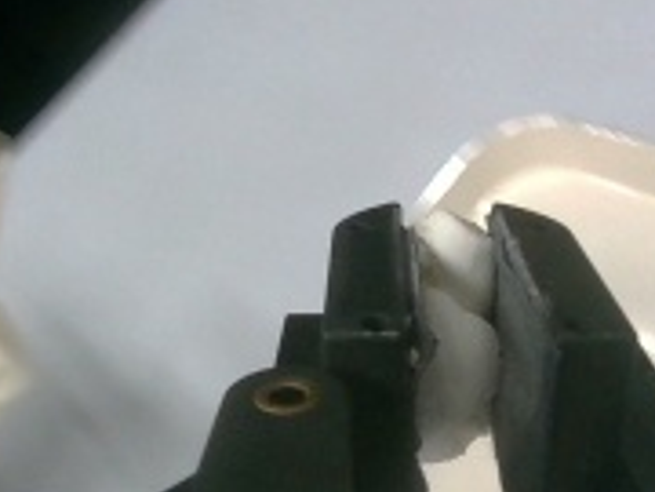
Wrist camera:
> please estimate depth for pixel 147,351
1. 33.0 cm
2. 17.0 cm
1.
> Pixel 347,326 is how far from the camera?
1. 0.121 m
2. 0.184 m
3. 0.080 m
3.
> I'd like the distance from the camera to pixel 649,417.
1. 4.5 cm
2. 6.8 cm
2.
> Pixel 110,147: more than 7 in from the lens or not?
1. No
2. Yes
2.
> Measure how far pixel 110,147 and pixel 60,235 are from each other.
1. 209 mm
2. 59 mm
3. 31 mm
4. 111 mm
2.
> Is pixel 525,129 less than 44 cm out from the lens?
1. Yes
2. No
1.
